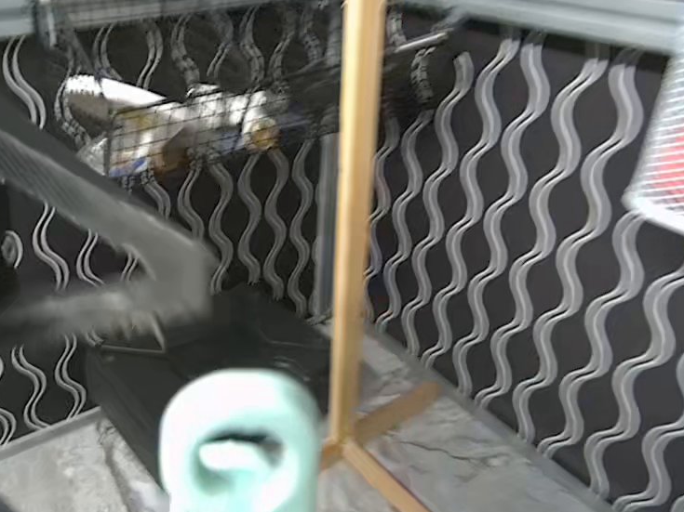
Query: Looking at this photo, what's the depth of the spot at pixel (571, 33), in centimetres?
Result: I'd say 55.2cm.
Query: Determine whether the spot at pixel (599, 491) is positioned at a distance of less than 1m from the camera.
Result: yes
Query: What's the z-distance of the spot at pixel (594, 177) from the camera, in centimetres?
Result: Maybe 59.4cm.
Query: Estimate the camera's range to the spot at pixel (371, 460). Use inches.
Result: About 24.5in.
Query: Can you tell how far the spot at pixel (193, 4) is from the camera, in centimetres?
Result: 56.8cm from the camera.
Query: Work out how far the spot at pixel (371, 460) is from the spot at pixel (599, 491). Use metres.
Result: Around 0.222m.
